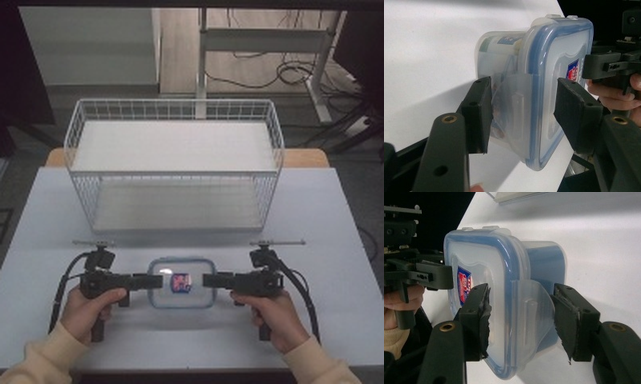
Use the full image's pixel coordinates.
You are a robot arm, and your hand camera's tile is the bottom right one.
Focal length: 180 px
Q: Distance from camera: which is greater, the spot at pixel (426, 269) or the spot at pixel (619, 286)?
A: spot at pixel (426, 269)
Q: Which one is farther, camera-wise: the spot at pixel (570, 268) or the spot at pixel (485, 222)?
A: spot at pixel (485, 222)
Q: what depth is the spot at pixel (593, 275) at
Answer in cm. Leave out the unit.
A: 15.9
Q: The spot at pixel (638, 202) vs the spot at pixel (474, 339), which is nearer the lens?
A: spot at pixel (474, 339)
